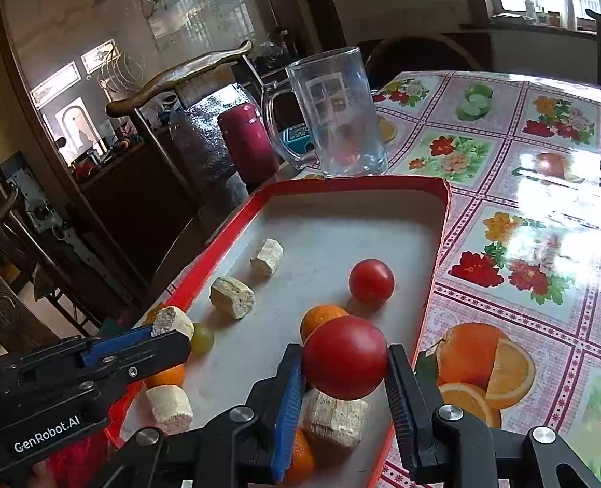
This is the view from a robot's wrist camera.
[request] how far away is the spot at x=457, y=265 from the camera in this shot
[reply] Estimated at 8.6 in.
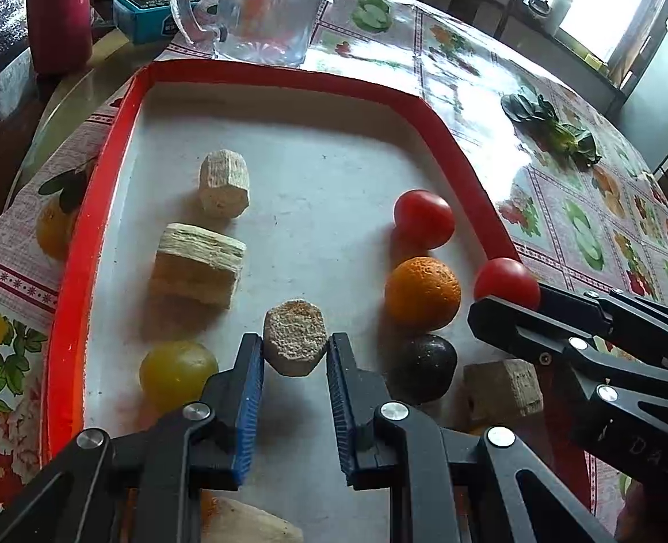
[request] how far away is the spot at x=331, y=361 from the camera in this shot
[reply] Estimated at 4.3 in.
